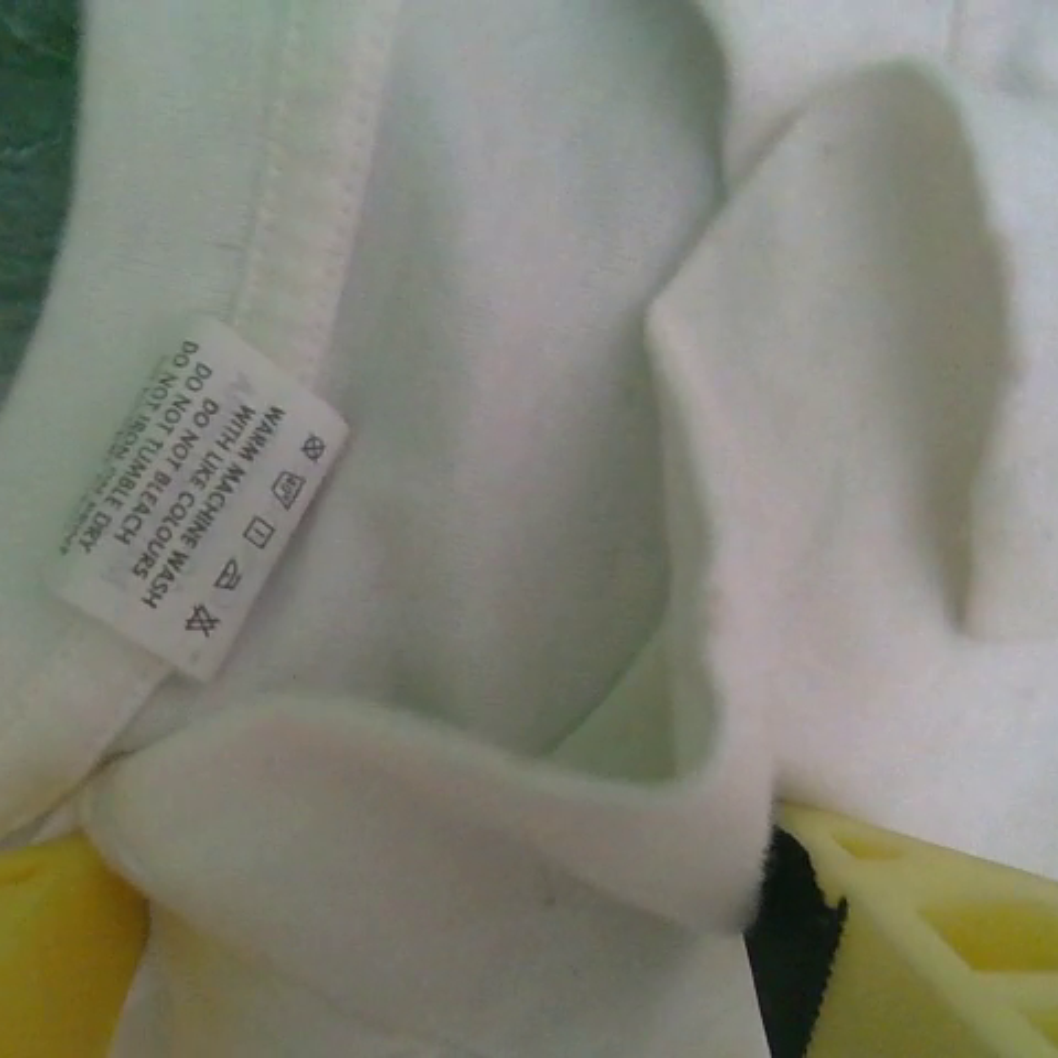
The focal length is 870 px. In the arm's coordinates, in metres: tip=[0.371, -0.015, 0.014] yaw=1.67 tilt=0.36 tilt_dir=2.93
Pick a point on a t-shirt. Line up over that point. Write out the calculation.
T-shirt: pixel (433, 849)
Where the gripper would land: (432, 852)
Gap right in the image ~ -0.001 m
Gap up in the image ~ 0.002 m
Image right, in the arm's axes = (cos(yaw), sin(yaw)) = (cos(1.67), sin(1.67)) = (-0.099, 0.995)
Image up, in the arm's axes = (-sin(yaw), cos(yaw)) = (-0.995, -0.099)
Move = gap right * image right + gap up * image up = -0.001 * (-0.099, 0.995) + 0.002 * (-0.995, -0.099) = (-0.002, -0.001) m
Goal = tip + move = (0.371, -0.015) + (-0.002, -0.001) = (0.369, -0.016) m
Length of the move = sqrt((-0.002)**2 + (-0.001)**2) = 0.002 m
Lined up to begin with (within 0.02 m)? 0.002 < 0.02, so yes
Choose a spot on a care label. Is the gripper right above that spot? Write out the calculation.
Care label: pixel (195, 501)
Where the gripper would land: (432, 852)
Gap right in the image ~ -0.023 m
Gap up in the image ~ 0.038 m
Image right, in the arm's axes = (cos(yaw), sin(yaw)) = (cos(1.67), sin(1.67)) = (-0.099, 0.995)
Image up, in the arm's axes = (-sin(yaw), cos(yaw)) = (-0.995, -0.099)
Move = gap right * image right + gap up * image up = -0.023 * (-0.099, 0.995) + 0.038 * (-0.995, -0.099) = (-0.036, -0.027) m
Goal = tip + move = (0.371, -0.015) + (-0.036, -0.027) = (0.335, -0.042) m
Length of the move = sqrt((-0.036)**2 + (-0.027)**2) = 0.045 m
Lined up (within 0.02 m)? 0.045 >= 0.02, so no
